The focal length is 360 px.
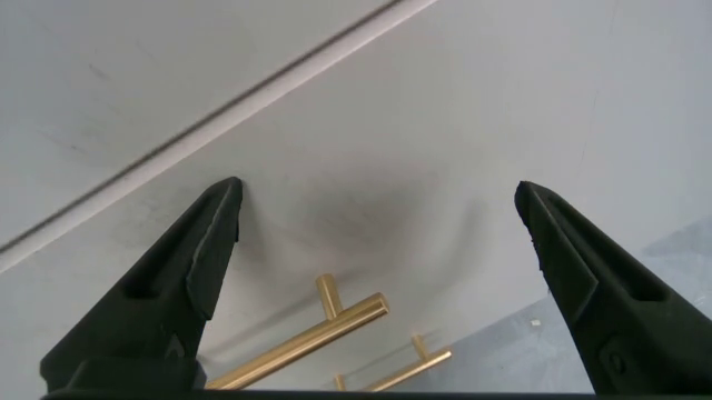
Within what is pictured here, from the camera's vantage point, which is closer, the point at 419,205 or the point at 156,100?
the point at 156,100

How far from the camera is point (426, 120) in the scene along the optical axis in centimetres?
14.5

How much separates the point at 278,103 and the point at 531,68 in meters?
0.101

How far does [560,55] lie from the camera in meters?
0.145

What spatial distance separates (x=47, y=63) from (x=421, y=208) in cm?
15.1

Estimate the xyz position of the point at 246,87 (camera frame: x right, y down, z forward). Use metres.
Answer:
(-0.035, -0.036, 0.117)

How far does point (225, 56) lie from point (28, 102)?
0.180 ft

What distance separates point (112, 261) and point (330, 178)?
9.1 cm

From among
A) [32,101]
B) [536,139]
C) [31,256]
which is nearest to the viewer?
[32,101]

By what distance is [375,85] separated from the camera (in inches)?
4.95

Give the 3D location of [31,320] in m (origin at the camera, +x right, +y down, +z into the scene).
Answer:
(-0.133, 0.051, 0.149)

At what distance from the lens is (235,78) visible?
0.114 m

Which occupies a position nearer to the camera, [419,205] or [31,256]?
[31,256]

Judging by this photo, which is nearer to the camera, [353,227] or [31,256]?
[31,256]

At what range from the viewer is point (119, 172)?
0.120 m

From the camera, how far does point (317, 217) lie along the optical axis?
0.533 feet

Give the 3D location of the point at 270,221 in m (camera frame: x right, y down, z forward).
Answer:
(-0.035, 0.010, 0.154)

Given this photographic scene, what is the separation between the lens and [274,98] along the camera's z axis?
119 mm

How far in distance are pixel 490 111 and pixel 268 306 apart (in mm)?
150

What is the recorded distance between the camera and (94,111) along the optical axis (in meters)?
0.107

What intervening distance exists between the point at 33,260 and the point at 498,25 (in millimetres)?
188

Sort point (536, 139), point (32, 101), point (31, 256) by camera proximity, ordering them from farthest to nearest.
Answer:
point (536, 139) > point (31, 256) > point (32, 101)

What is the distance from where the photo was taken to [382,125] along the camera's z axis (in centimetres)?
13.8
